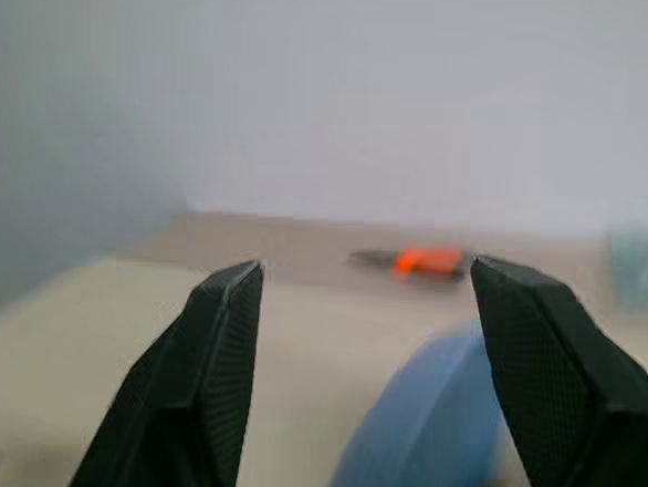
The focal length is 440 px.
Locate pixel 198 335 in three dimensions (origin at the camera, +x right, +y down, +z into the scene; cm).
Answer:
(-1.9, 1.4, 6.7)

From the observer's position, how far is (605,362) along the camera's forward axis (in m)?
0.061

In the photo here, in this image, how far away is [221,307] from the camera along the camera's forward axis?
7.2cm

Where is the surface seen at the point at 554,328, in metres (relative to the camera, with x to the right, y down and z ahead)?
(0.036, 0.013, 0.067)

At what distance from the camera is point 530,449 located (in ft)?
0.240

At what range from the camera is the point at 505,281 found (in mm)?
83

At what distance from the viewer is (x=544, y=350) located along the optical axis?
0.068 meters

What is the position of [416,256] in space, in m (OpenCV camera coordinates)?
(0.114, 0.016, 0.544)

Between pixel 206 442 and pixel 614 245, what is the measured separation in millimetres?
582

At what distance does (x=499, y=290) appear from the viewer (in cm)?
8.5

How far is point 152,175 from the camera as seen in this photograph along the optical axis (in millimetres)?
836

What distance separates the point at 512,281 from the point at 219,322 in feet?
0.173

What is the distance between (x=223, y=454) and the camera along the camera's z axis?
0.067 meters

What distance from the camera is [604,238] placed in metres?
0.540
